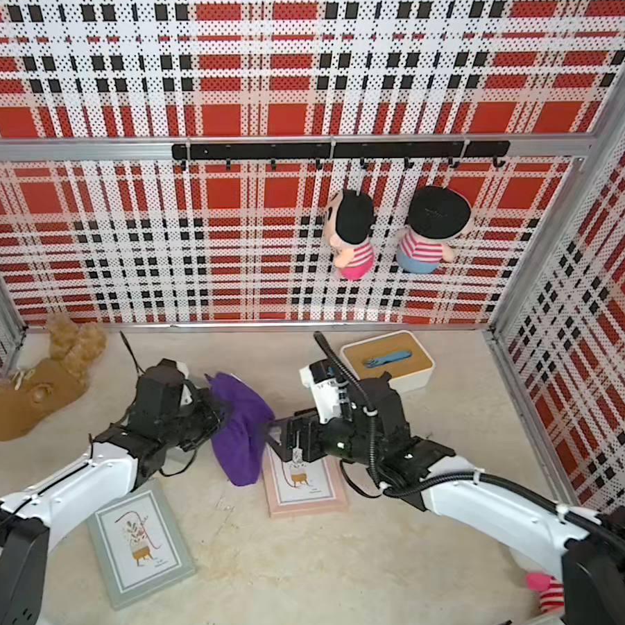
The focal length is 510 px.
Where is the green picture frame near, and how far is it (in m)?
(140, 555), 0.874 m
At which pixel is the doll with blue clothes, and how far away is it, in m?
(438, 215), 0.940 m
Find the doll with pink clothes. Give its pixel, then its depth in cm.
(349, 225), 99.3 cm
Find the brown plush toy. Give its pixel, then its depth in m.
(15, 404), 0.981 m
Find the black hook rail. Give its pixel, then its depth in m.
(497, 151), 0.900 m
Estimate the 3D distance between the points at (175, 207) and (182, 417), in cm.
49.3
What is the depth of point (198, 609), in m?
0.834
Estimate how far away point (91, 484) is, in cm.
55.8
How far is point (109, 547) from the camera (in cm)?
88.2
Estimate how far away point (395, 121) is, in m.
0.901
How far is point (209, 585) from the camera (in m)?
0.859
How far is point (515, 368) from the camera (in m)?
1.211
